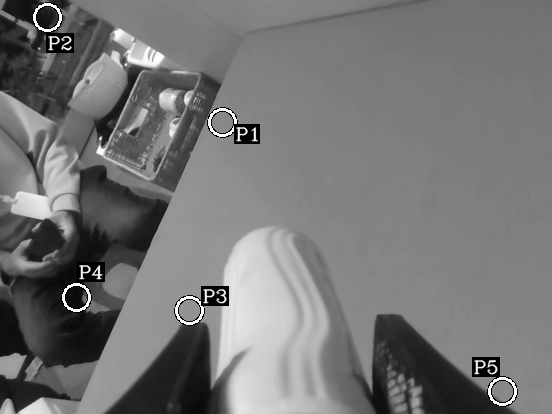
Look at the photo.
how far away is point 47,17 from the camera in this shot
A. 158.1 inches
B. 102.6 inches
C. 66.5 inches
A
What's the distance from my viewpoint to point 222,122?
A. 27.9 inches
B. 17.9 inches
A
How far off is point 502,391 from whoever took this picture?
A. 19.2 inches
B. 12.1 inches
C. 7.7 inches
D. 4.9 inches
B
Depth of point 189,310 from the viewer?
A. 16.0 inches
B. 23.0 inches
B
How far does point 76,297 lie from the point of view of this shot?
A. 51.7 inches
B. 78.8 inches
A
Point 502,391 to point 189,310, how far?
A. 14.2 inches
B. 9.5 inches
A
